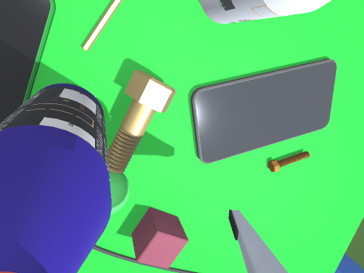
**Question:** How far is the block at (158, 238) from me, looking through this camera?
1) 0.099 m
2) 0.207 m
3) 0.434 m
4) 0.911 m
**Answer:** 2

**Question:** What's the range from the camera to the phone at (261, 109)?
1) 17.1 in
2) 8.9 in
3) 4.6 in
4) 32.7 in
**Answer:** 2

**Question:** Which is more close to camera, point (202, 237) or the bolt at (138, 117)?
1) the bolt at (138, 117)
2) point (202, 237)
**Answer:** 1

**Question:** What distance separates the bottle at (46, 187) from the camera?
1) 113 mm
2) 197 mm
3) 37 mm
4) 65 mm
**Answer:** 4

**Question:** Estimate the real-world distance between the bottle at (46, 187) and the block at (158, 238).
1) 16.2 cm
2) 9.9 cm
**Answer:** 1

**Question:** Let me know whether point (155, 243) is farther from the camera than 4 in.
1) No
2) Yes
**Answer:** 2

